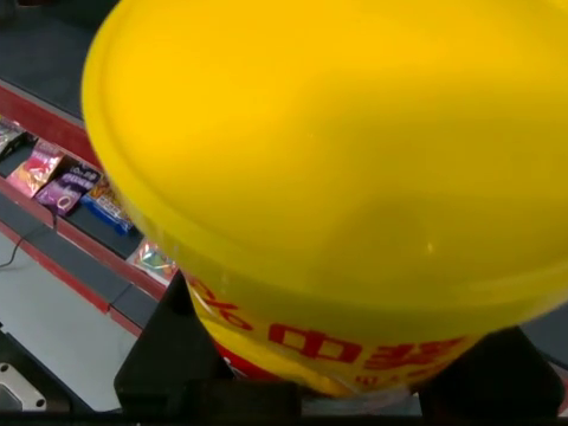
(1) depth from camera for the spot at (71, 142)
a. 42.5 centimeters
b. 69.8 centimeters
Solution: a
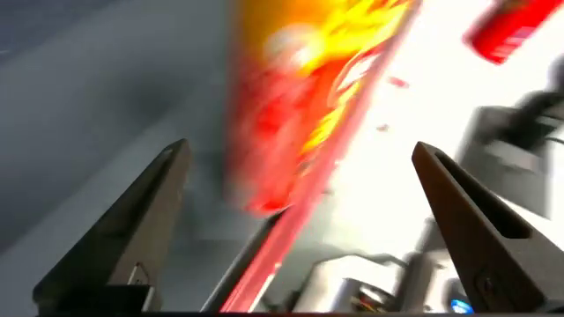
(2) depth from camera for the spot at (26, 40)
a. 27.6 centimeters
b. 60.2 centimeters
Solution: a
